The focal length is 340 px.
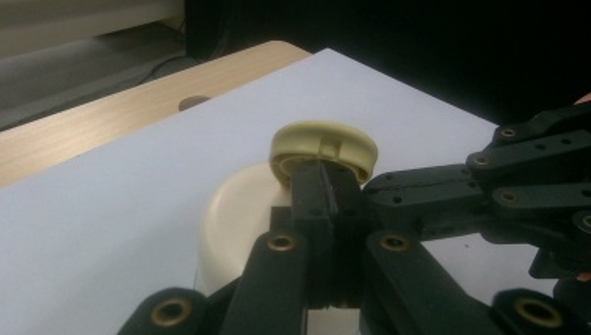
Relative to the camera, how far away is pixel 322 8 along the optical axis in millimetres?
877

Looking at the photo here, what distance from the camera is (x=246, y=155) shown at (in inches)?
13.10

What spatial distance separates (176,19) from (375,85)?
1.787 metres

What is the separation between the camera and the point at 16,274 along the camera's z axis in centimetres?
21.2

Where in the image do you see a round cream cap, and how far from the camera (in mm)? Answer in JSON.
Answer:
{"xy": [325, 147], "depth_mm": 95}

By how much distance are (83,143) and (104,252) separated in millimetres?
155

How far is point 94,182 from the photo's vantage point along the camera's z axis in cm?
27.6

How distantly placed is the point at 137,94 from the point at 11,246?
0.774 ft

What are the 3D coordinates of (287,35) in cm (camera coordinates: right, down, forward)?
(-2.5, -40.2, 103.2)

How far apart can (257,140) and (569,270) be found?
28.3cm

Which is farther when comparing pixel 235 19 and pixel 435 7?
pixel 235 19

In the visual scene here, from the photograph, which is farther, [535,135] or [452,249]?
[452,249]

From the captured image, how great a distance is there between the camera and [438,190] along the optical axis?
10.4 cm

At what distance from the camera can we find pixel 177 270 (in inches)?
9.17

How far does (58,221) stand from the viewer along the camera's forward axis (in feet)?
0.801

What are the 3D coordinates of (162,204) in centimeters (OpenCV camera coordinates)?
(-10.8, 3.0, 27.2)

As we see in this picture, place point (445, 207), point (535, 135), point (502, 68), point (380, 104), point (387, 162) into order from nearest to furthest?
point (445, 207) → point (535, 135) → point (387, 162) → point (380, 104) → point (502, 68)

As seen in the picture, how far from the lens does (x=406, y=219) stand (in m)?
0.098
